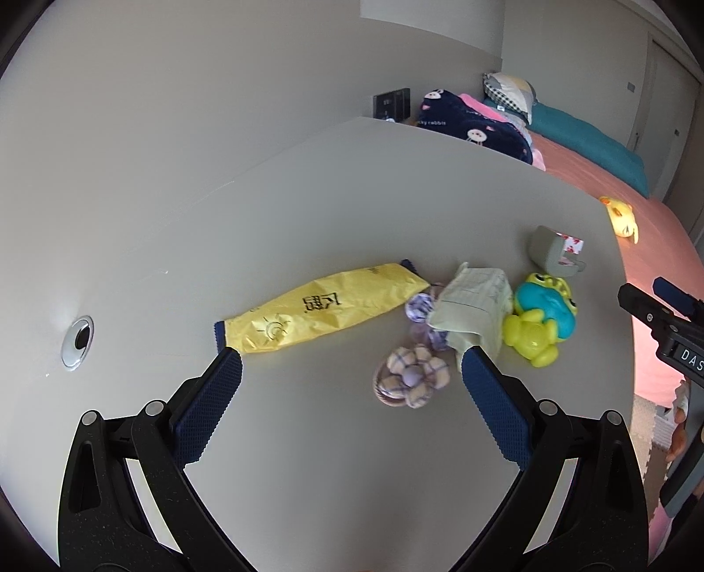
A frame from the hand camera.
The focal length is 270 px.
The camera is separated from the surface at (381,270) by 180 mm.
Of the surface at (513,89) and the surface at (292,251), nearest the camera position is the surface at (292,251).
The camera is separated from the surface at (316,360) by 165 mm.
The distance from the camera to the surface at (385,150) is 357 mm.
